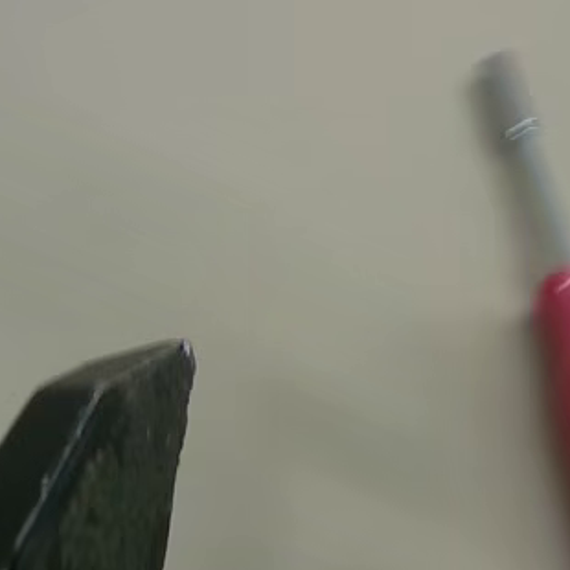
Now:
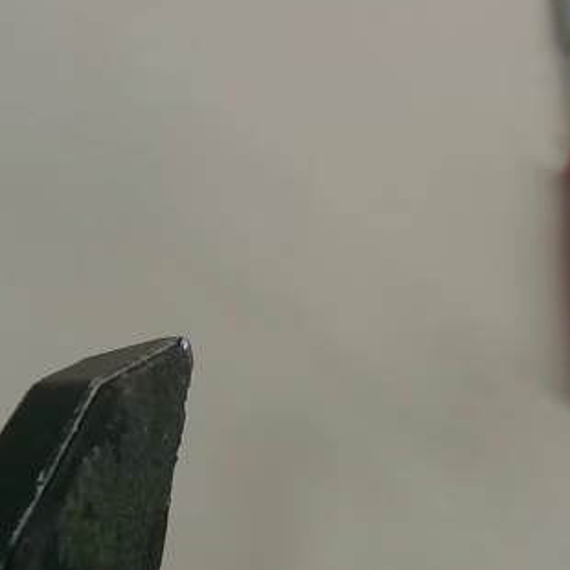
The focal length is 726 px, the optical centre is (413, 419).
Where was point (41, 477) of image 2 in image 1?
on the gripper
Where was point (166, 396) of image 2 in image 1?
on the gripper
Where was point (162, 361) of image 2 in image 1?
on the gripper
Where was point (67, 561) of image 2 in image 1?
on the gripper
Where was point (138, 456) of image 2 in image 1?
on the gripper
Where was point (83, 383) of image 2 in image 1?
on the gripper
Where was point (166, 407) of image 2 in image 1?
on the gripper
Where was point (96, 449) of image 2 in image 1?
on the gripper
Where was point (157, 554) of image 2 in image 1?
on the gripper
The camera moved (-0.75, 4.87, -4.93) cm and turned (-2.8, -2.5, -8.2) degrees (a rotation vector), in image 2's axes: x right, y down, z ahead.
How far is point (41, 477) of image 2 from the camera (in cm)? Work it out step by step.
Match in image 1: it moves with the camera, so can't triangulate
Depth by eye ≈ 5.9 cm
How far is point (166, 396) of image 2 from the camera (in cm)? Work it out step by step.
Match in image 1: it moves with the camera, so can't triangulate
Depth by eye ≈ 8.8 cm
